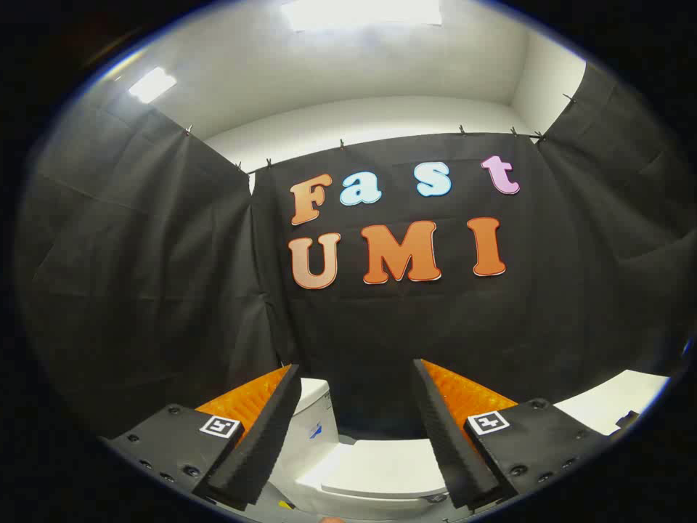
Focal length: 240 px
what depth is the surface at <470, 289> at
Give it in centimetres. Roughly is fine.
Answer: ~97 centimetres
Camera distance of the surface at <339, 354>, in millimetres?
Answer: ~1150 millimetres
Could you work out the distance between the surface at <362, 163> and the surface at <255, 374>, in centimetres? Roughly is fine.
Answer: ~160 centimetres
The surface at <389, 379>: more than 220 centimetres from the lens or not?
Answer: no
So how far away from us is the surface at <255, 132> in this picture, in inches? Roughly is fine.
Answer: ~91 inches
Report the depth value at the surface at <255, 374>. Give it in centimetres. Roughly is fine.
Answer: ~112 centimetres
